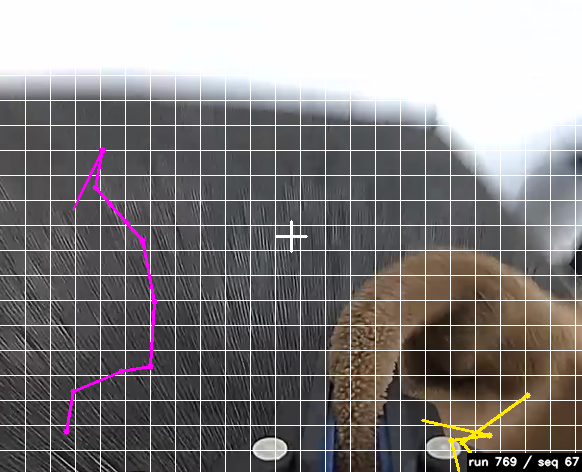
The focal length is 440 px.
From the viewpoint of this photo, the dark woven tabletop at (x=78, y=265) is twenty-eight centimetres away.
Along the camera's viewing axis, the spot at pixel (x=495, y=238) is forty-six centimetres out.
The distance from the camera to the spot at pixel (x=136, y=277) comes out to twenty-nine centimetres.
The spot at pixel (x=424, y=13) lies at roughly forty-nine centimetres from the camera.
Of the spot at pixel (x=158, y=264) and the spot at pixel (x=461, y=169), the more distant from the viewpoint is the spot at pixel (x=461, y=169).
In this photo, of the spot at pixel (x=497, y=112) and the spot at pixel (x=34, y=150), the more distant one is the spot at pixel (x=497, y=112).
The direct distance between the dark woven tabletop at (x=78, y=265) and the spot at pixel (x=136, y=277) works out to four centimetres.
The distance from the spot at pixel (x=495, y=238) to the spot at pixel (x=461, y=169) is fourteen centimetres.
